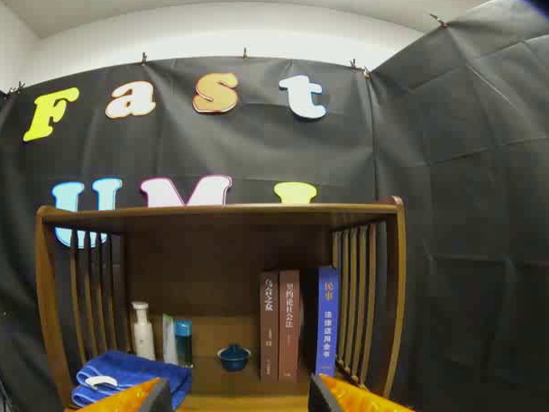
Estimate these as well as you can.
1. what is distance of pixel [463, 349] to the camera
692 millimeters
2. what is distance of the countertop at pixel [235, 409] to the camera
378 millimeters
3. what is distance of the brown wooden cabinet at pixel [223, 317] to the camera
664 millimeters
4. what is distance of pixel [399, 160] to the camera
1149 millimeters
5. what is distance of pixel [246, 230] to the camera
720 millimeters
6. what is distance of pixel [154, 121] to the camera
1116 millimeters
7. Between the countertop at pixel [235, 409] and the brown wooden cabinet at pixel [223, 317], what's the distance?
303 millimeters
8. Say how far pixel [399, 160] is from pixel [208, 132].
780 millimeters
